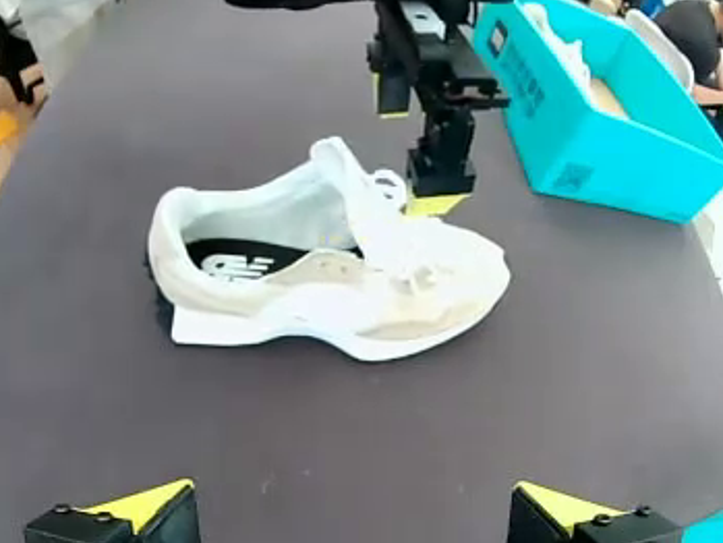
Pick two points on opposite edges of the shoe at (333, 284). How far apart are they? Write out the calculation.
True span ≈ 15.3 cm
Edge pixels: (295, 169), (359, 359)
Span in the image = √((359 − 295)² + (359 − 169)²) = 200 px
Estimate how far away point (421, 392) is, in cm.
35.2
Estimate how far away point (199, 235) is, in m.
0.319
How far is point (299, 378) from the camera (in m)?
0.341
